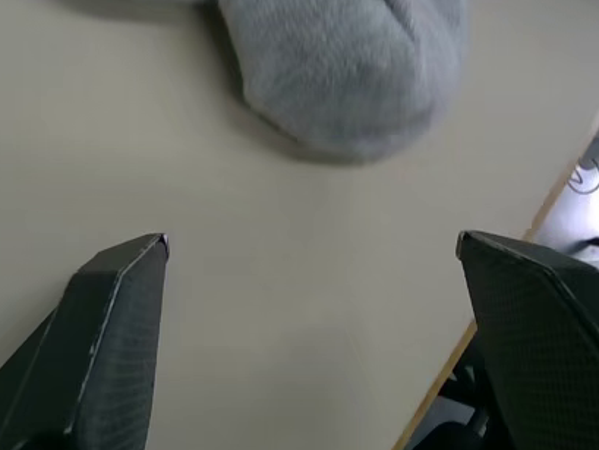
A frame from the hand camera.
Measured from the camera, the closer of the point at column 135, row 286 and the point at column 255, row 359 is the point at column 135, row 286.
The vector from the point at column 135, row 286 to the point at column 201, row 15 has a length of 6 cm.
The distance separating the point at column 322, row 364 and the point at column 147, row 13 is roughly 8 cm.
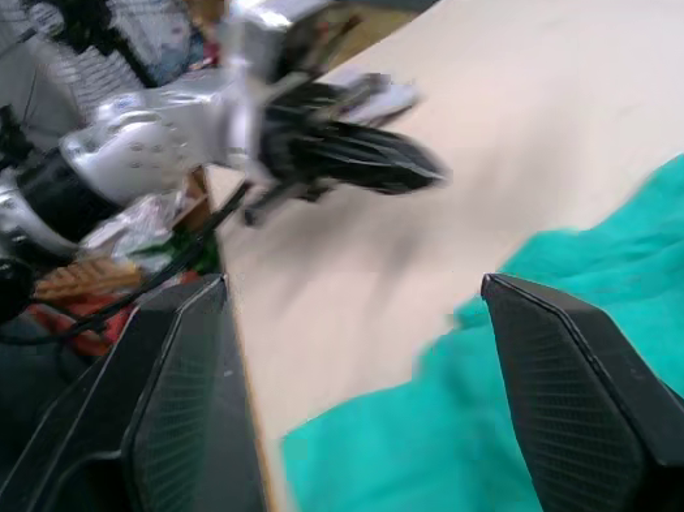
Measured from the camera, the closer of the point at column 0, row 218 and the point at column 408, row 107 is the point at column 0, row 218.
The vector from the point at column 418, row 366 to the point at column 0, row 218 has a length of 26 cm.
The distance separating the point at column 403, row 399 and the point at column 272, row 321 is roughly 13 cm.
